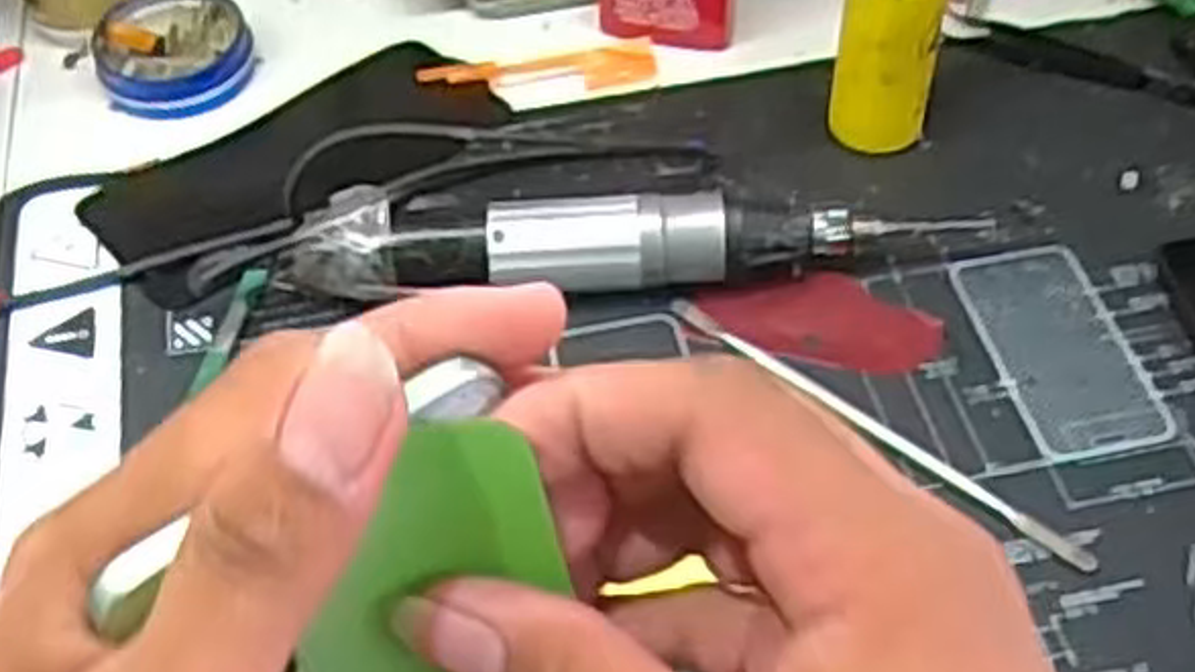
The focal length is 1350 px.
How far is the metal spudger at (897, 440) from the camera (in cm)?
43.4
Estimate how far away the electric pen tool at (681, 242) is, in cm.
46.7
